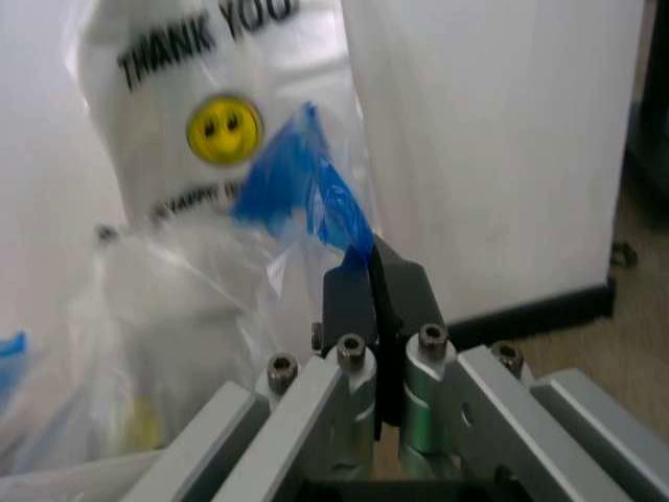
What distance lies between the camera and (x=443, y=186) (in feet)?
1.529

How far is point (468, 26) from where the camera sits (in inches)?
15.61

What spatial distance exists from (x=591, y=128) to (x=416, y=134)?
0.757ft

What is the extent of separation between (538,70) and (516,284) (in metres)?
0.235

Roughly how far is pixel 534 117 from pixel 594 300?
0.854 ft

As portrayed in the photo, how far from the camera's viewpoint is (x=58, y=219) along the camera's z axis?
0.479 meters

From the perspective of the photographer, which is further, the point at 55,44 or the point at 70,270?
the point at 70,270

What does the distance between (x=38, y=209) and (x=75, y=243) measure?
56 millimetres

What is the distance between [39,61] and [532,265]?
692 mm

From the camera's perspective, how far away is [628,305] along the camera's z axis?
0.545 m

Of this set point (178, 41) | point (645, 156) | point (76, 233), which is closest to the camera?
point (178, 41)

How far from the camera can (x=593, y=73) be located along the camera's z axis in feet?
1.367

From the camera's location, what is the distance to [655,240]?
625 mm

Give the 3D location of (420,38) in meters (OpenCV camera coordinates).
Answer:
(0.107, -0.191, 0.401)

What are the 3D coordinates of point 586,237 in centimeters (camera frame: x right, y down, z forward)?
(38.0, -1.7, 49.7)

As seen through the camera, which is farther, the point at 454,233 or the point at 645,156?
the point at 645,156

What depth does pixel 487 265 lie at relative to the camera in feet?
1.674

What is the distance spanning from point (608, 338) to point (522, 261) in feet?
0.539

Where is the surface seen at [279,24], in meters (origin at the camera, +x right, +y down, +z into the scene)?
(-0.052, -0.175, 0.347)

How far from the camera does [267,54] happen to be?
35.8 centimetres

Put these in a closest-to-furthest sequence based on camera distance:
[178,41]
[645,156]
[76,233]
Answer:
[178,41] < [76,233] < [645,156]

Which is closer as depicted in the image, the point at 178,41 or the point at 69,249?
the point at 178,41

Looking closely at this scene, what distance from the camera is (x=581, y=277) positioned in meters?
0.521
